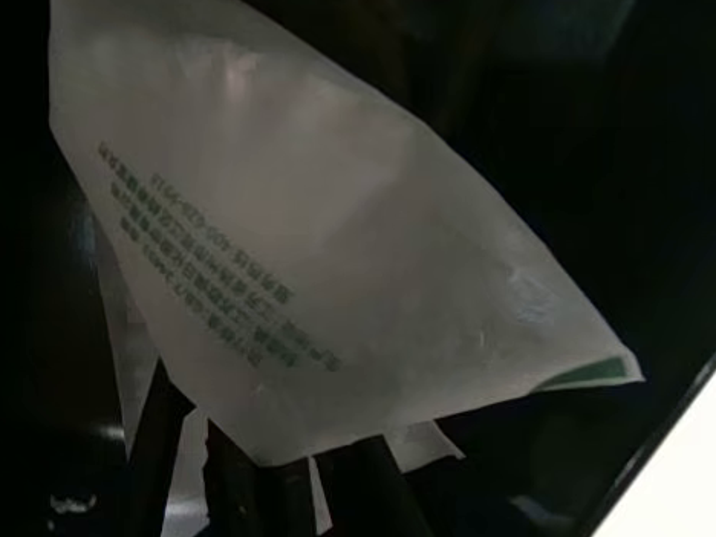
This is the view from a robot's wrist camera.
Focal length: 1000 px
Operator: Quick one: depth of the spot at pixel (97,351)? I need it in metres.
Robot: about 0.143 metres
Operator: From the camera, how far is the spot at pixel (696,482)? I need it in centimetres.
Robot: about 20.5 centimetres
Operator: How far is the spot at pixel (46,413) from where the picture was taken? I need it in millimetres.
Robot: about 148 millimetres
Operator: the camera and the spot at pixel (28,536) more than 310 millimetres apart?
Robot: no
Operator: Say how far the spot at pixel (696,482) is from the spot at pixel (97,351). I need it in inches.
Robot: about 4.9 inches
